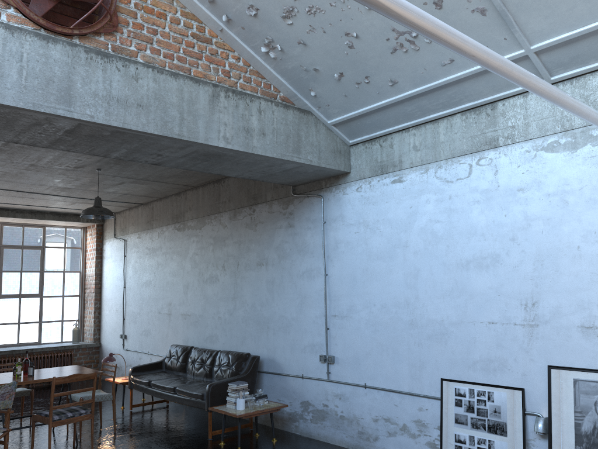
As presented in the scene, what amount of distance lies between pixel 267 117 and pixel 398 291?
2479 mm

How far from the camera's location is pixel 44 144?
16.8 ft

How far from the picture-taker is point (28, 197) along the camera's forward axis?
1019 cm

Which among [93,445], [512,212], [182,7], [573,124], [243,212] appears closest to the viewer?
[573,124]

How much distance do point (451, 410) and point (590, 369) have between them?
1448mm

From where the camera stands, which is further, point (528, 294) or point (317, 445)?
point (317, 445)

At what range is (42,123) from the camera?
4502 millimetres

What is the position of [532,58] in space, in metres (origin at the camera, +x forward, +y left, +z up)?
(4.60, -2.08, 1.47)

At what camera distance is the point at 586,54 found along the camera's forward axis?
4428 mm

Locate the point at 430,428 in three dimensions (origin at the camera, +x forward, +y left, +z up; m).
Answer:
(5.52, -1.40, -2.17)

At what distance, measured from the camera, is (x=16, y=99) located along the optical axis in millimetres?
4094

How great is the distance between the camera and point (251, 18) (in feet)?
17.3

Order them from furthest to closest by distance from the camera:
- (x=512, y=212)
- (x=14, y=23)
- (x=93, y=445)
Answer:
1. (x=93, y=445)
2. (x=512, y=212)
3. (x=14, y=23)

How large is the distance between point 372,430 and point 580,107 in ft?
14.1

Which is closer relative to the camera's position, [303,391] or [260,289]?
[303,391]

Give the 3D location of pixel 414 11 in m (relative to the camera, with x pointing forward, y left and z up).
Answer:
(2.21, -0.49, 0.90)

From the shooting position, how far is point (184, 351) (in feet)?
28.9

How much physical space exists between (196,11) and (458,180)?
3.26 meters

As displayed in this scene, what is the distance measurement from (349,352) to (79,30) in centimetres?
459

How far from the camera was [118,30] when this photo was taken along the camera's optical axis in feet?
15.9

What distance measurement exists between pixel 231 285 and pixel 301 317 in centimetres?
177

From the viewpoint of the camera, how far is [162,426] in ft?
25.1
